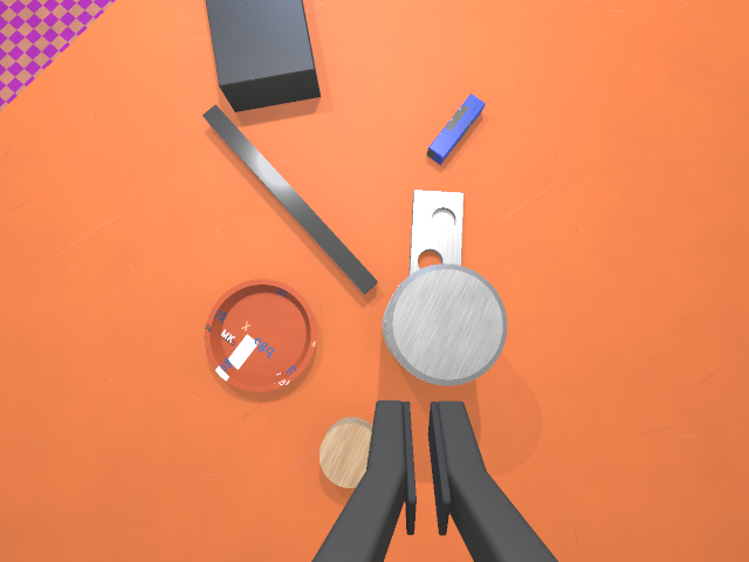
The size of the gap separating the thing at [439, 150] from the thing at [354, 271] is 11.1 centimetres.
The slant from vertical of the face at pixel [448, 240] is 90°.
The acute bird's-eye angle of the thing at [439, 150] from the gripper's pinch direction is 53°.
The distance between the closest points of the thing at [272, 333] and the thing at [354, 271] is 3.9 centimetres.
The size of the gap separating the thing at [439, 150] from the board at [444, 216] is 2.7 centimetres.
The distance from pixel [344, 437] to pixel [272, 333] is 10.4 centimetres.
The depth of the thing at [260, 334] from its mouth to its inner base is 1.1 centimetres.
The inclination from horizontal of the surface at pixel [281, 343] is 0°.
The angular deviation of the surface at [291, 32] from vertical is 90°.
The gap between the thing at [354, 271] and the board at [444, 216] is 2.7 centimetres.
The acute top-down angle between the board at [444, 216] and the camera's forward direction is 2°.
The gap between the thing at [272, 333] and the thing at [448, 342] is 5.4 centimetres.
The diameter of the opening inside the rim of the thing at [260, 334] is 8.3 centimetres.
